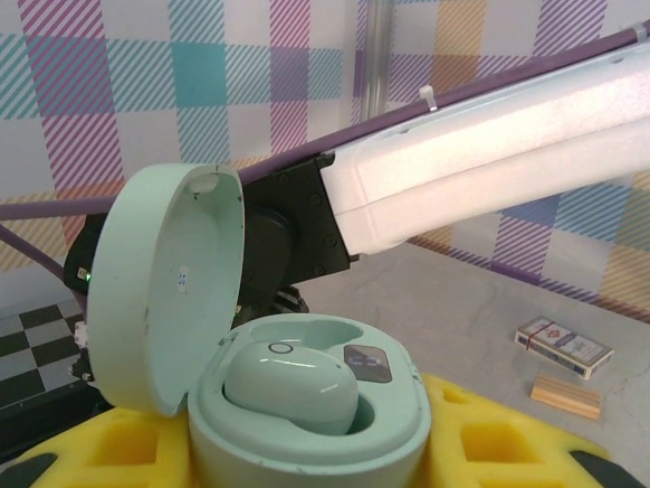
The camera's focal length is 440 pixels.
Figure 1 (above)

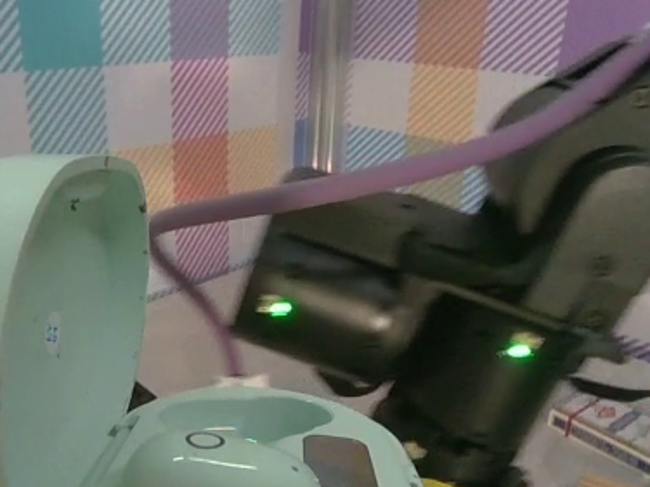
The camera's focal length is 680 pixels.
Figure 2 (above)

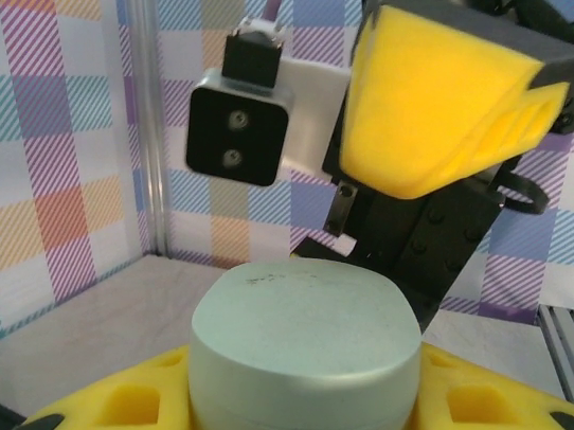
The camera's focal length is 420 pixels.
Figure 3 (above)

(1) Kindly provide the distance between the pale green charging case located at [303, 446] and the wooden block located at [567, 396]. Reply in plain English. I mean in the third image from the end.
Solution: Best guess: 48.2 cm.
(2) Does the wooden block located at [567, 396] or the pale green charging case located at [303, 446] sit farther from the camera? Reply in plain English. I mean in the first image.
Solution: the wooden block
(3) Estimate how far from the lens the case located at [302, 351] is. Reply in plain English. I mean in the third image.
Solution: Looks like 5.9 cm.
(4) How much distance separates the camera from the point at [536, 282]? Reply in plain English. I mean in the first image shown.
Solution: Close to 78.3 cm.
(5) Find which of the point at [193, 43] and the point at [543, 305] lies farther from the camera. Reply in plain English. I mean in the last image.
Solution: The point at [193, 43].
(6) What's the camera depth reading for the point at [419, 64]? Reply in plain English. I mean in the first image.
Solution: It's about 83.0 cm away.
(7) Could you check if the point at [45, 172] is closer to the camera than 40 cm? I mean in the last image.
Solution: No.
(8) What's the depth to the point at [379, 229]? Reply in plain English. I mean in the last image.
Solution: Roughly 17.4 cm.
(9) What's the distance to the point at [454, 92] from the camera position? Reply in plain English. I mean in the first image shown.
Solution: It's roughly 21.6 cm from the lens.
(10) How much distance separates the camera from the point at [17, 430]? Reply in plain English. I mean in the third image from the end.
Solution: Maybe 36.0 cm.
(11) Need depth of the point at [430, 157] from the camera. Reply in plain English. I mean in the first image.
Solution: That's 20.2 cm.
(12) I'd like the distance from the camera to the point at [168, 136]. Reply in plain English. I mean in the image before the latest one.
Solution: Close to 75.7 cm.
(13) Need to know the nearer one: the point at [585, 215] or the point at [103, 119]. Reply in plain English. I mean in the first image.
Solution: The nearer one is the point at [103, 119].
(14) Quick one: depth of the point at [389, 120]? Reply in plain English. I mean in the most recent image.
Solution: That's 7.8 cm.
